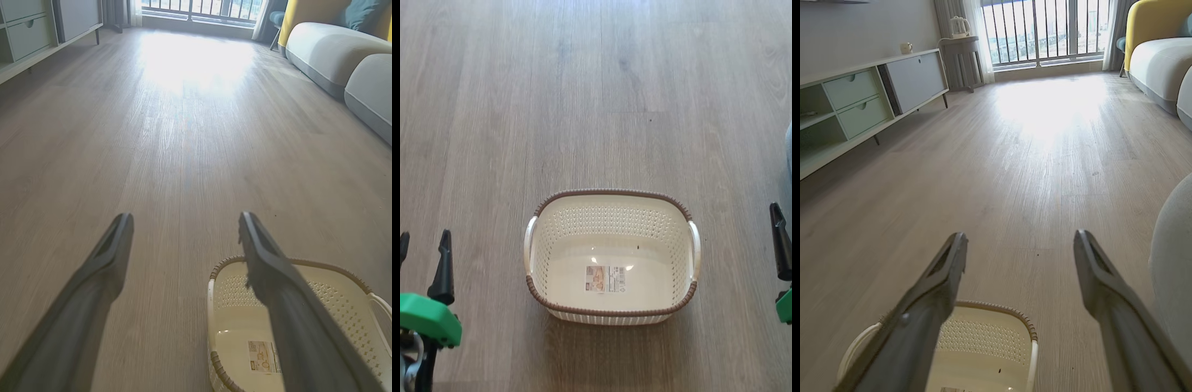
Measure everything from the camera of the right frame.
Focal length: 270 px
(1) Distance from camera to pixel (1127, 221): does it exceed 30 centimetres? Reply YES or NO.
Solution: YES
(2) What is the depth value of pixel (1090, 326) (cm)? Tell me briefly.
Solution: The distance between the lens and pixel (1090, 326) is 57.1 centimetres.
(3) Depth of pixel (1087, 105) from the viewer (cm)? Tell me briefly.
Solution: Along the camera's viewing axis, pixel (1087, 105) is 198.2 centimetres out.
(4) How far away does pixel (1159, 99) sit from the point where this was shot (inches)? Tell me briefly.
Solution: From where the picture was taken, pixel (1159, 99) is about 61.6 inches away.
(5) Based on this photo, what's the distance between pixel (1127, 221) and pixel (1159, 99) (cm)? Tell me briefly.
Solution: A string stretched from pixel (1127, 221) to pixel (1159, 99) would measure 116.3 centimetres.
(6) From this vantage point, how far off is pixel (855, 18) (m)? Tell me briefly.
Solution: The depth of pixel (855, 18) is 1.964 metres.
